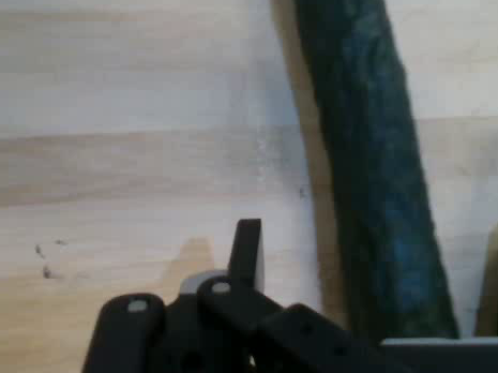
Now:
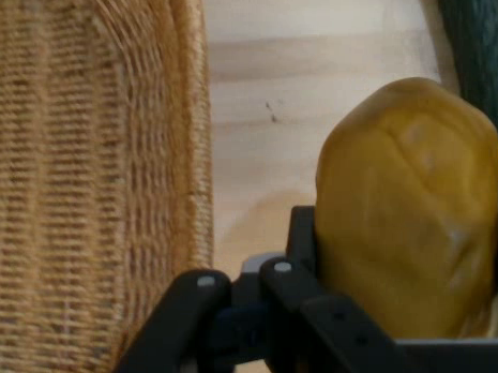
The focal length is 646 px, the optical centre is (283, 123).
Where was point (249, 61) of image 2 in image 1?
[12, 173]
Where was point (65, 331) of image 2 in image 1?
out of view
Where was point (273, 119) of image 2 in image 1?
[46, 273]
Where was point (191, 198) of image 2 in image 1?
out of view
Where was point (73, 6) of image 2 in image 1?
out of view
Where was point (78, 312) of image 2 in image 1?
out of view
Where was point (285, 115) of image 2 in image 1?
[65, 265]
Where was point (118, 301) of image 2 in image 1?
out of view
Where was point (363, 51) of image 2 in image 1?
[198, 160]
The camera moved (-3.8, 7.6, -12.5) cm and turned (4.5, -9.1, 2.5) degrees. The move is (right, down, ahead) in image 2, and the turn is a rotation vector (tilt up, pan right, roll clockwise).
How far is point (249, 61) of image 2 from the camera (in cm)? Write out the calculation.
In image 1: (12, 173)
Lens distortion: small
Without the rotation = (12, 173) rotated by (-4.5, 9.1, -2.5) degrees = (127, 230)
Disparity in y = 230 - 61 = 169 px
Pixels from centre = 230 - 123 = 107 px
Depth = (focal length × move down - pixels from centre × move ahead) / disparity = (646 × 7.6 - 107 × (-12.5)) / 169 = (4909.6 - (-1337.5)) / 169 = 6247.1 / 169 = 37.0 cm
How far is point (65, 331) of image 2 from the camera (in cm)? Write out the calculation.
In image 1: out of view, so can't triangulate
Estimated depth ≈ 30.4 cm
